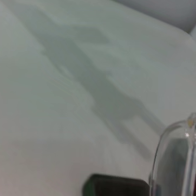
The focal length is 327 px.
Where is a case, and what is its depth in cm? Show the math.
Position in the image: (115, 188)
Opposite edges: (83, 184), (148, 184)
Apparent size = 148 - 83 = 65 px
Real size ≈ 5.9 cm
Distance from the camera = focal length · real size / apparent size = 327 · 5.9 / 65 = 29.7 cm
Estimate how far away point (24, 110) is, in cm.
33.9
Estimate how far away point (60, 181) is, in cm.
29.1
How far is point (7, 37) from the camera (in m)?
0.437
